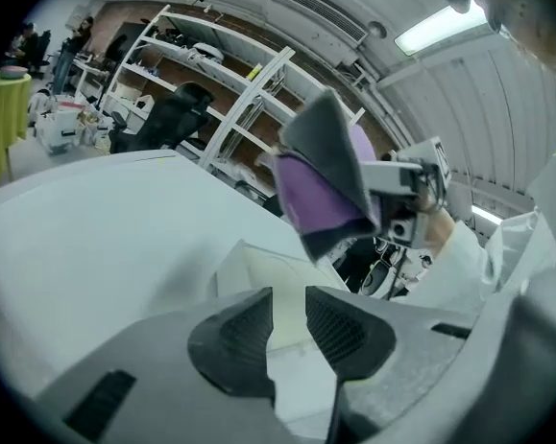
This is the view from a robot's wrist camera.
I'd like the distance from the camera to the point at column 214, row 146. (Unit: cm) 135 centimetres
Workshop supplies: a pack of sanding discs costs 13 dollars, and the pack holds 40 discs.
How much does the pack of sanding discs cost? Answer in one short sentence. The pack of sanding discs costs 13 dollars.
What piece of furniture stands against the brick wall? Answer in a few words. A white shelving unit.
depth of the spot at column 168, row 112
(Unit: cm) 71 centimetres
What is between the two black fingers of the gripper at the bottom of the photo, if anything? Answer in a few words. Nothing is gripped there.
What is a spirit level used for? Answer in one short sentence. A spirit level is used to check whether a surface is perfectly horizontal or vertical.
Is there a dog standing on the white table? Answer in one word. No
